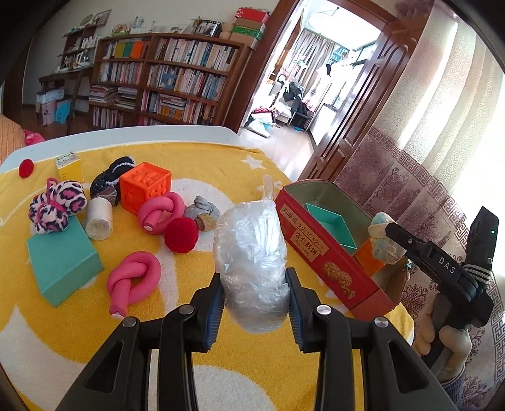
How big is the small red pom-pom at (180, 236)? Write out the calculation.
Real span ≈ 4.1 cm
Opposite edges: (175, 252), (187, 217)
Apparent span = √((187 - 175)² + (252 - 217)²) = 37 px
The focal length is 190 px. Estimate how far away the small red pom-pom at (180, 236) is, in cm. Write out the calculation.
Depth = focal length × real span / apparent span = 190 × 4.1 / 37 = 21.1 cm
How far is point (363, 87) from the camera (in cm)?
101.3
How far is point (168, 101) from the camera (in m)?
1.31
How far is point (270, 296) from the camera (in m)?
0.09
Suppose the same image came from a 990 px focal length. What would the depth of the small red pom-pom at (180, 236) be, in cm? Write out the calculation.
Depth = focal length × real span / apparent span = 990 × 4.1 / 37 = 109.7 cm
